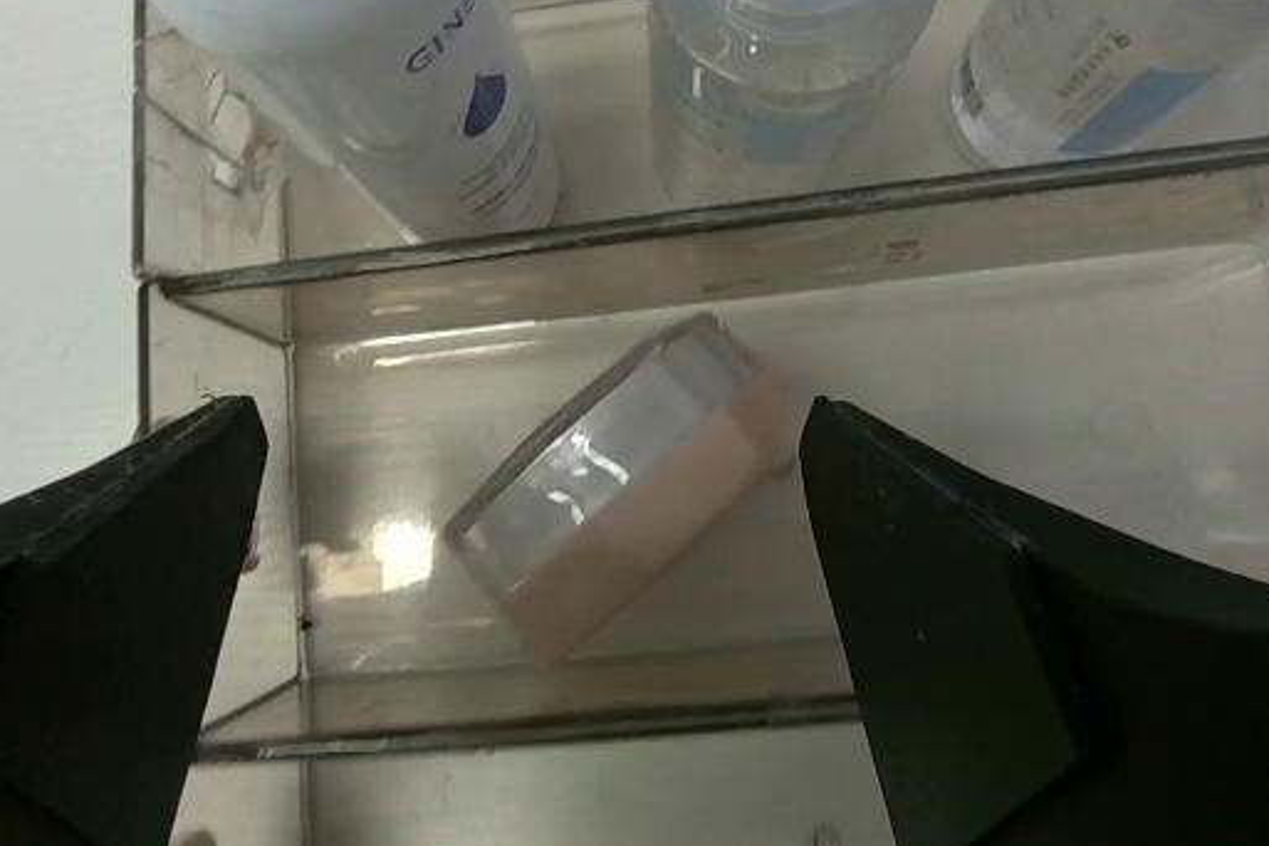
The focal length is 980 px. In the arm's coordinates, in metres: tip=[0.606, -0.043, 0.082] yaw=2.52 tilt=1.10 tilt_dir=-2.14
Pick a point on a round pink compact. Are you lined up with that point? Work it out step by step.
Round pink compact: at (619, 523)
Spot straight below the gripper: (536, 428)
Offset right in the image ≈ 0.013 m
Offset up in the image ≈ -0.016 m
Image right, in the arm's axes = (cos(yaw), sin(yaw)) = (cos(2.52), sin(2.52)) = (-0.813, 0.582)
Image up, in the arm's axes = (-sin(yaw), cos(yaw)) = (-0.582, -0.813)
Move = offset right · image right + offset up · image up = 0.013 · (-0.813, 0.582) + (-0.016) · (-0.582, -0.813) = (-0.001, 0.021) m
New position = tip + move = (0.606, -0.043) + (-0.001, 0.021) = (0.605, -0.022) m
Length of the move = √((-0.001)² + 0.021²) = 0.021 m
Lined up (within 0.02 m)? 0.021 ≥ 0.02, so no
